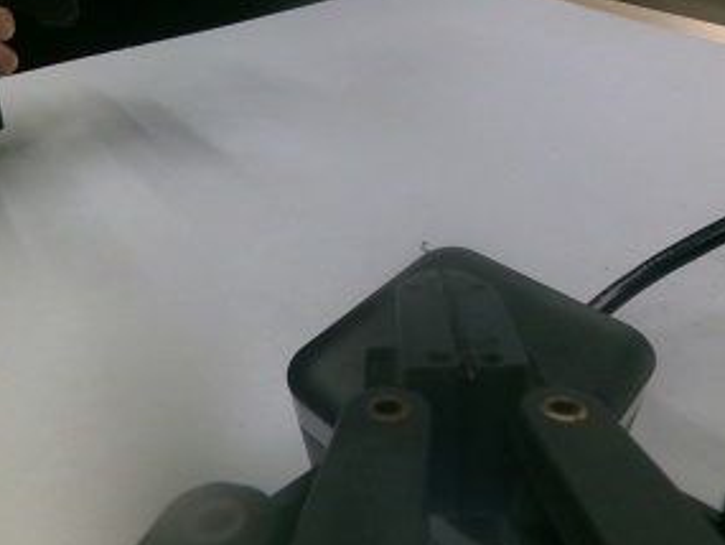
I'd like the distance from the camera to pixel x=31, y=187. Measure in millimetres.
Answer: Close to 306 millimeters.
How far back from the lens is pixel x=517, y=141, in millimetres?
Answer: Estimated at 296 millimeters.
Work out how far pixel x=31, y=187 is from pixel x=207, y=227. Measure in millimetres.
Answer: Around 117 millimeters.
